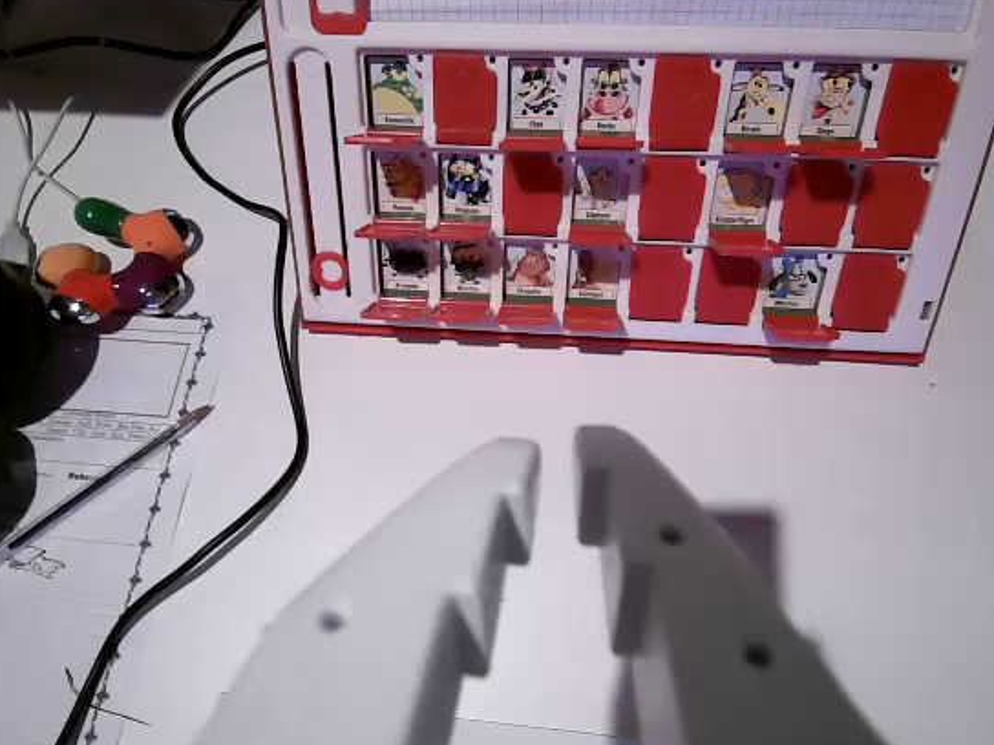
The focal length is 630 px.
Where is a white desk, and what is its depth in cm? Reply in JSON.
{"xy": [938, 510], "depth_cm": 28.2}
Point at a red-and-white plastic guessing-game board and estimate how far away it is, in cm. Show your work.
Pixel: (645, 163)
Opposite edges: (284, 161), (983, 161)
Span in the image = 983 - 284 = 699 px
True span ~ 30.2 cm
Distance = focal length * true span / span in the image = 630 * 30.2 / 699 = 27.2 cm
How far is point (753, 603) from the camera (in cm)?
6.7
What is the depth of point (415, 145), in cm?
28.2
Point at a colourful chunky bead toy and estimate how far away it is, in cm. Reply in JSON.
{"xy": [143, 280], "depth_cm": 33.0}
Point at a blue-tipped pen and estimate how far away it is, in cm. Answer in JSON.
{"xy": [77, 499], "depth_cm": 30.8}
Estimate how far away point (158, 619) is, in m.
0.285
